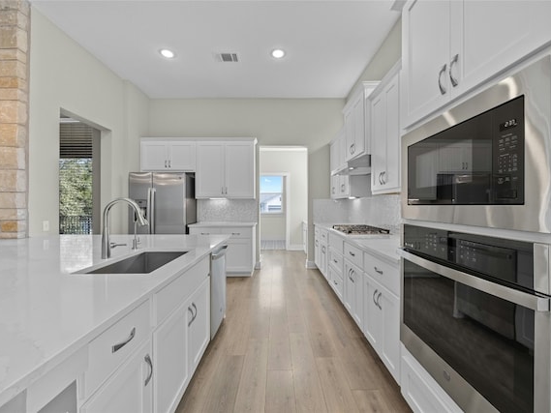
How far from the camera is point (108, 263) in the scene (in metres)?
1.67

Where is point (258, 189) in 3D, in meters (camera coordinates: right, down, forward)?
(-0.32, -0.32, 5.80)

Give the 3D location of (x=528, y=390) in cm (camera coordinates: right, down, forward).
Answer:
(67, 49, 82)

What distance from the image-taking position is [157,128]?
5.78 metres

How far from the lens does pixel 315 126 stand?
576 centimetres

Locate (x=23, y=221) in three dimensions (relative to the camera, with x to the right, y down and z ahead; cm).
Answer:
(-237, 14, 299)

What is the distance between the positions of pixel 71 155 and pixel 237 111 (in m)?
3.55

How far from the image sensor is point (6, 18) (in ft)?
9.61

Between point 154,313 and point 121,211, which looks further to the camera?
point 121,211

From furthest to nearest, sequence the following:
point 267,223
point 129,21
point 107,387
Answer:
point 267,223, point 129,21, point 107,387

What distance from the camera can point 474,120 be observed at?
3.30 ft

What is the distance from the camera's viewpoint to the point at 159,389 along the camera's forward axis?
1.39 meters

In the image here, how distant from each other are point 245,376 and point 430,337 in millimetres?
1374

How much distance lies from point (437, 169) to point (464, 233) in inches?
12.0

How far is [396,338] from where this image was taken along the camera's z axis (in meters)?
1.89

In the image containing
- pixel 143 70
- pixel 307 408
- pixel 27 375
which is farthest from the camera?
pixel 143 70

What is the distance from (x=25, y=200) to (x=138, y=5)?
2201 mm

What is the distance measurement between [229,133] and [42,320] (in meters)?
5.20

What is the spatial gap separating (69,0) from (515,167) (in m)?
3.94

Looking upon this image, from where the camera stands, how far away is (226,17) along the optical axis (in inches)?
130

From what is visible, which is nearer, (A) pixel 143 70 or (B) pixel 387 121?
(B) pixel 387 121

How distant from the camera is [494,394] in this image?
3.10 feet

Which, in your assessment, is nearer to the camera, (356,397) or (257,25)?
(356,397)
